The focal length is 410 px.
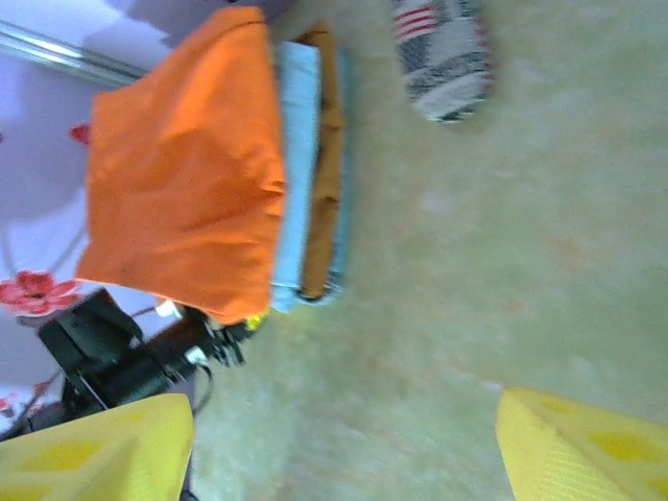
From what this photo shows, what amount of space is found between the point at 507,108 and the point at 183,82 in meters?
0.292

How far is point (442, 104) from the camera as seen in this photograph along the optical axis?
297 mm

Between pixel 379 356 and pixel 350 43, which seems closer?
pixel 379 356

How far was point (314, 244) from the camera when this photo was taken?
0.382 m

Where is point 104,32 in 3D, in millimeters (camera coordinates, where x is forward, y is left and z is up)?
(611, 353, 332)

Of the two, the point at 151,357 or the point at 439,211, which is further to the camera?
the point at 151,357

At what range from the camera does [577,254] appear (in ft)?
0.799

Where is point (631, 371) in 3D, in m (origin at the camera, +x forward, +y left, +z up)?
(0.217, -0.160, -0.065)

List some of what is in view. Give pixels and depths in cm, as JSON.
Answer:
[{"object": "tan garment", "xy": [327, 146], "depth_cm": 38.4}, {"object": "light blue garment", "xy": [299, 157], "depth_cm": 36.3}]

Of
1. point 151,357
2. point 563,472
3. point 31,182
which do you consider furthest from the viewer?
point 31,182

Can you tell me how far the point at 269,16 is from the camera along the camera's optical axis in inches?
22.04

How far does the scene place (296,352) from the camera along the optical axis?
0.456 m

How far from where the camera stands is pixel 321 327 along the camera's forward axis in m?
0.427

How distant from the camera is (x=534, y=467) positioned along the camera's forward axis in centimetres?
7.7

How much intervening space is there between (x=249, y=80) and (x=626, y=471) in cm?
35.7

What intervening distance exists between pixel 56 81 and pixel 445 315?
2.314ft

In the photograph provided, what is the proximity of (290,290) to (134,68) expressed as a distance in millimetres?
573

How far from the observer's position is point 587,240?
24.0cm
